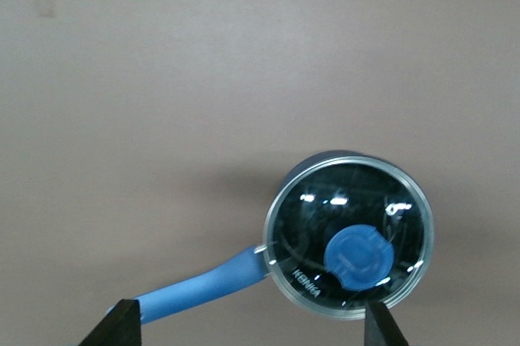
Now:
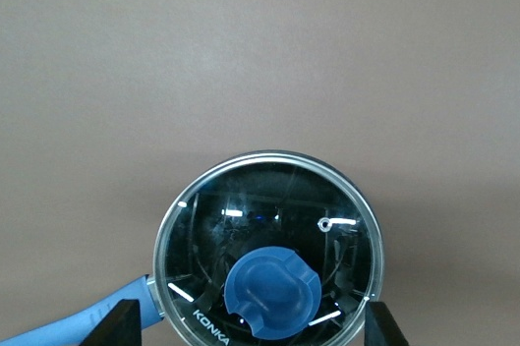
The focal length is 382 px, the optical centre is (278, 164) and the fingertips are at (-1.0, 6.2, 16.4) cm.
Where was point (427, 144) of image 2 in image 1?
[465, 145]
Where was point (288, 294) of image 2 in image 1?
[369, 258]
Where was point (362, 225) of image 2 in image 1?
[417, 210]
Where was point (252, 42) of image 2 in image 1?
[326, 64]
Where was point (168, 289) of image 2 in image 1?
[273, 256]
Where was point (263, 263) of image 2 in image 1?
[352, 237]
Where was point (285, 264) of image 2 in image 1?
[368, 237]
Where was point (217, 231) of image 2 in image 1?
[314, 213]
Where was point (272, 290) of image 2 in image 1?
[357, 256]
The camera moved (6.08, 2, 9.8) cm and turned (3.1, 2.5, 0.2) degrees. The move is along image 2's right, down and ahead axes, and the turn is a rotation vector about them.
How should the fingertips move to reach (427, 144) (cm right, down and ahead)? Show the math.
Same point in image 1: (465, 145)
Lens distortion: small
With the camera's turn undone = (465, 145) rotated by (-3.1, -2.5, -0.2) degrees = (445, 165)
Parallax in y = 165 - 144 = 21 px
Pixels from centre = 165 - 164 = 1 px
Depth = (focal length × move down - pixels from centre × move ahead) / parallax = (382 × 2 - 1 × 9.8) / 21 = (764 - 9.8) / 21 = 754.2 / 21 = 35.9 cm
Right of the camera = (x - centre x) × depth / focal length = (427 - 278) × 35.9 / 382 = 14.0 cm
Down from the camera = (y - centre y) × depth / focal length = (144 - 164) × 35.9 / 382 = -1.9 cm
Offset = (right, down, depth) - fingertips = (14.0, -1.9, 35.9) - (-1.0, 6.2, 16.4) = (15.0, -8.1, 19.5) cm
Between the fingers? no
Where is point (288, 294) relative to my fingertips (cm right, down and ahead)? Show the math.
Same point in image 1: (369, 258)
Lens distortion: small
With the camera's turn undone = (369, 258) rotated by (-3.1, -2.5, -0.2) degrees = (353, 279)
Parallax in x = 353 - 288 = 65 px
Pixels from centre = 353 - 278 = 75 px
Depth = (focal length × move right - pixels from centre × move ahead) / parallax = (382 × 6.08 - 75 × 9.8) / 65 = (2322.56 - 735) / 65 = 1587.56 / 65 = 24.4 cm
Right of the camera = (x - centre x) × depth / focal length = (288 - 278) × 24.4 / 382 = 0.6 cm
Down from the camera = (y - centre y) × depth / focal length = (294 - 164) × 24.4 / 382 = 8.3 cm
Offset = (right, down, depth) - fingertips = (0.6, 8.3, 24.4) - (-1.0, 6.2, 16.4) = (1.6, 2.1, 8.0) cm
Between the fingers? no
